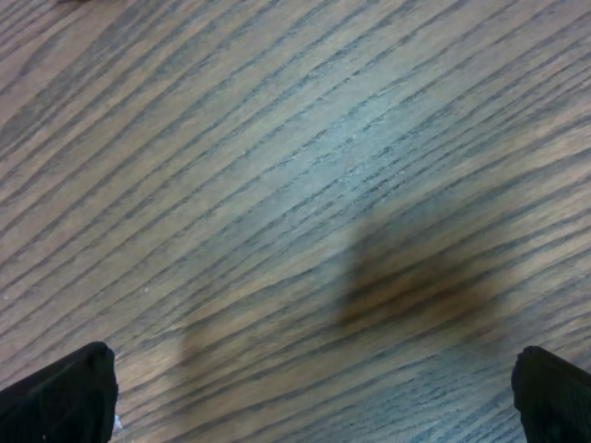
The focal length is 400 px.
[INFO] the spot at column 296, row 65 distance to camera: 0.140 metres
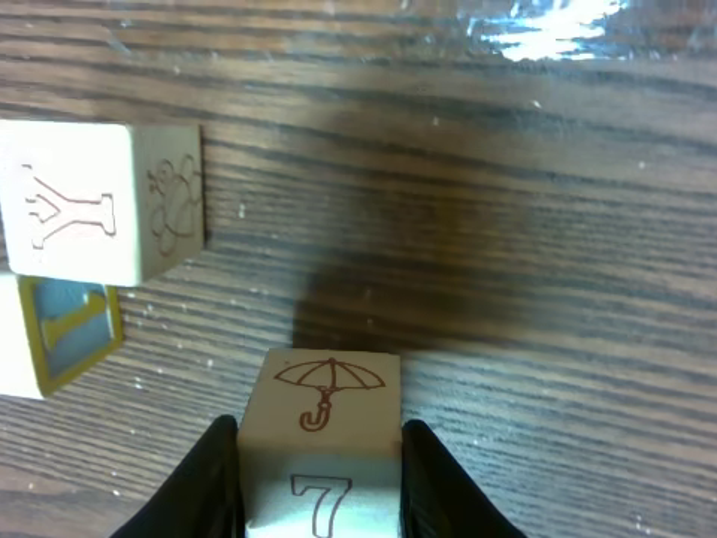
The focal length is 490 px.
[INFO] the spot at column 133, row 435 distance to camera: 0.141 metres
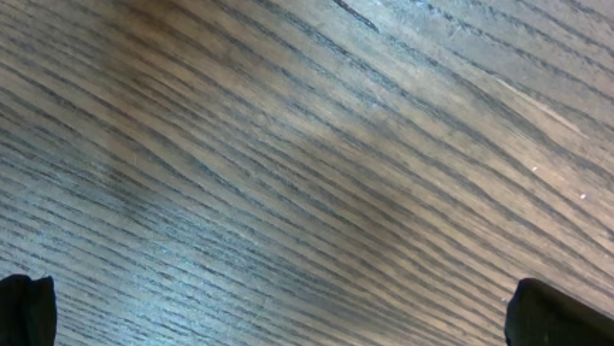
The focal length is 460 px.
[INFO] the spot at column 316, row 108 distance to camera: 0.121 metres
